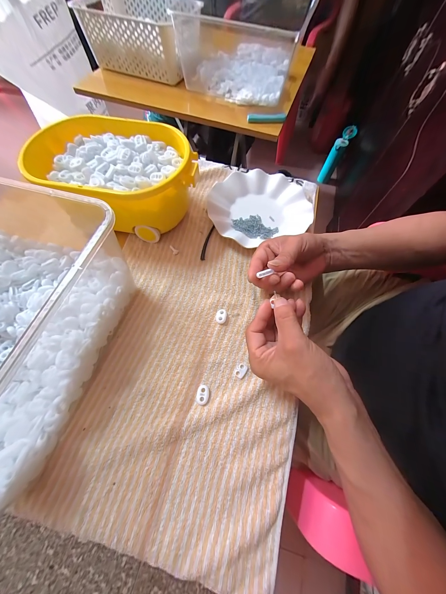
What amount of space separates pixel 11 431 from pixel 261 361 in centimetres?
27.1

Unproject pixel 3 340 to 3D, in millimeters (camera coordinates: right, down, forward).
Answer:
(-288, 57, 265)

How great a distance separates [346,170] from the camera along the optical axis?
1166 mm

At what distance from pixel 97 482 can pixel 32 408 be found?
0.11 m

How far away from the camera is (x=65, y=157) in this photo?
0.31 meters

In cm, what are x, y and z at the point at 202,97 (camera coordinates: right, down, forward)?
(-5.7, -55.2, 55.7)

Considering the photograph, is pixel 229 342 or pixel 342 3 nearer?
pixel 229 342

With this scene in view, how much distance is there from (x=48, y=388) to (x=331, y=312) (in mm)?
450

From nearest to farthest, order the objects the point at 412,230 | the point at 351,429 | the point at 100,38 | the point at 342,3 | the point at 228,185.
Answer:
the point at 351,429 → the point at 412,230 → the point at 228,185 → the point at 100,38 → the point at 342,3

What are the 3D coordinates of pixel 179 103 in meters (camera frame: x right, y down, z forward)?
(-0.117, -0.528, 0.549)

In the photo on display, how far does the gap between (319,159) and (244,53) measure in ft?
2.75

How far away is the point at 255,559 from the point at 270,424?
0.384 ft

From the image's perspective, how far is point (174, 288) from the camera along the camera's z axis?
320 millimetres

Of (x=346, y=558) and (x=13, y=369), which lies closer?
(x=13, y=369)

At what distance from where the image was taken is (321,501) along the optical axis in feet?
0.82

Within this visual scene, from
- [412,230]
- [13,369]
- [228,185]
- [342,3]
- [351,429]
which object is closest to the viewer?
[13,369]

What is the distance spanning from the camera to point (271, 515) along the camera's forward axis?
0.21m

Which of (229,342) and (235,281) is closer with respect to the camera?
(229,342)

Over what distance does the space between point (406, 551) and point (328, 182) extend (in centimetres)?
145.9

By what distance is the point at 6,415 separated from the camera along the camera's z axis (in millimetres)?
221

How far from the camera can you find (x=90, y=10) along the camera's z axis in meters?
0.51

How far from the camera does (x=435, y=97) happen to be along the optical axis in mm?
488

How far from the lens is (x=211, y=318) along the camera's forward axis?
0.30m
